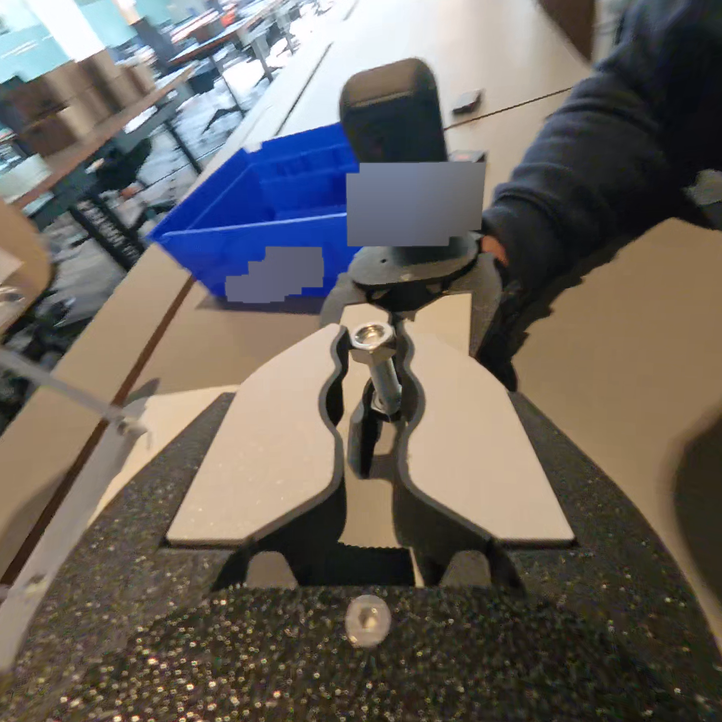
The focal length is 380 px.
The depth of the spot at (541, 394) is 267 mm.
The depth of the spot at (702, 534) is 189 mm.
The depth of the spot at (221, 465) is 76 mm.
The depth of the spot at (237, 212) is 547 mm.
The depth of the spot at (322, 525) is 71 mm.
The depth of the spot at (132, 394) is 439 mm.
